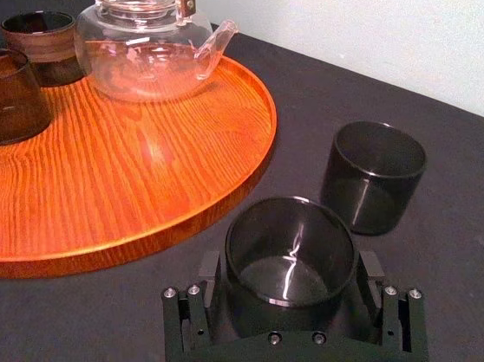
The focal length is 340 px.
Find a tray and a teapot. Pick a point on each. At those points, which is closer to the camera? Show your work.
Tray: pixel (122, 179), depth: about 27.2 cm
Teapot: pixel (147, 46), depth: about 32.1 cm
Depths: 27.2 < 32.1
Answer: tray
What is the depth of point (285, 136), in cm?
34.2
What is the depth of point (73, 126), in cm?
32.0
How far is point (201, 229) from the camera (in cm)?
24.2
